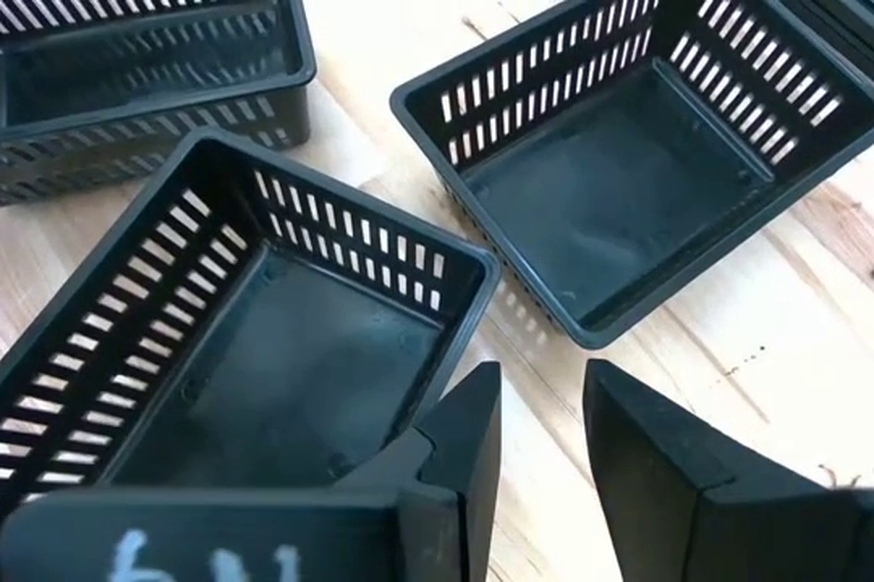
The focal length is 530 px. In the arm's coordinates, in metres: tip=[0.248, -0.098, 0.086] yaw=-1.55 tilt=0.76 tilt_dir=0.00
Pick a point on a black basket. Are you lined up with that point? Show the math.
Black basket: at (248, 350)
Going straight down, the gripper lands at: (515, 447)
Error right in the picture ≈ -0.108 m
Error up in the picture ≈ 0.036 m
Picture right, in the arm's axes = (cos(yaw), sin(yaw)) = (cos(-1.55), sin(-1.55)) = (0.021, -1.000)
Picture up, in the arm's axes = (-sin(yaw), cos(yaw)) = (1.000, 0.021)
Move = error right × picture right + error up × picture up = -0.108 × (0.021, -1.000) + 0.036 × (1.000, 0.021) = (0.034, 0.109) m
Target = tip + move = (0.248, -0.098) + (0.034, 0.109) = (0.282, 0.011) m
Distance to move = √(0.034² + 0.109²) = 0.114 m
Lined up (within 0.02 m)? 0.114 ≥ 0.02, so no
